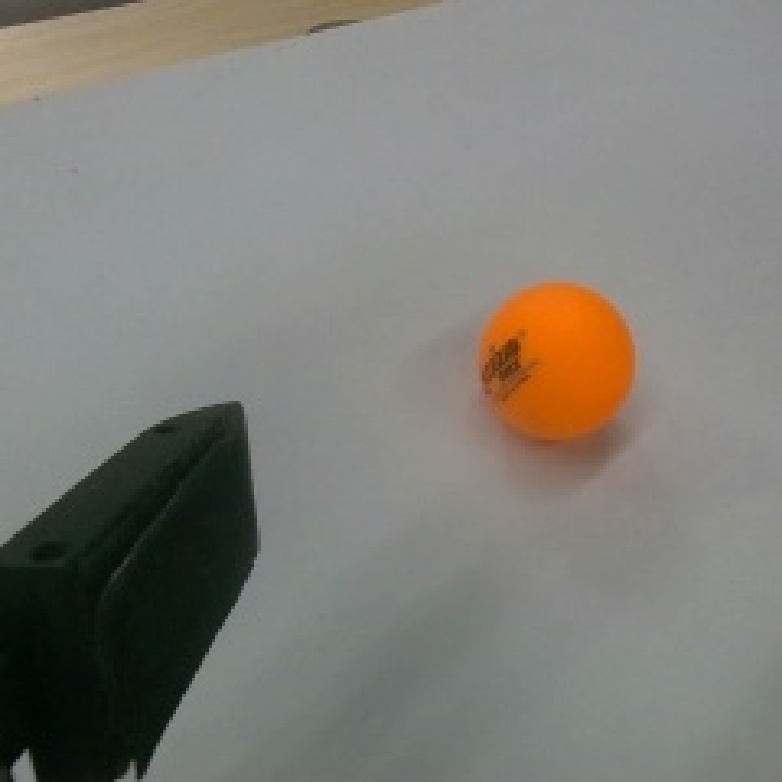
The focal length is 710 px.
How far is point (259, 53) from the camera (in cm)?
29.3
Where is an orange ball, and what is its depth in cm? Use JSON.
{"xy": [555, 350], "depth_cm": 16.3}
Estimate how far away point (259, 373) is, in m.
0.191
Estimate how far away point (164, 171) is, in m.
0.239
